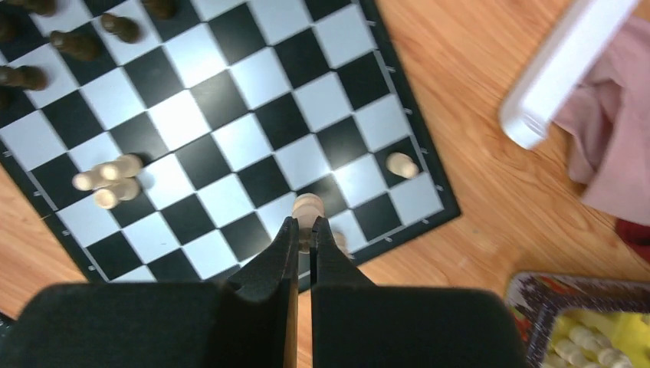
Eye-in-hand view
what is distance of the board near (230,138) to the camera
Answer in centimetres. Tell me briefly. Roughly 23.1 cm from the viewpoint.
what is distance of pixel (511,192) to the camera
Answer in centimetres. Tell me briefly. Roughly 27.2 cm from the viewpoint.
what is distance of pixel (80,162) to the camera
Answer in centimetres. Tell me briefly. Roughly 22.8 cm from the viewpoint.
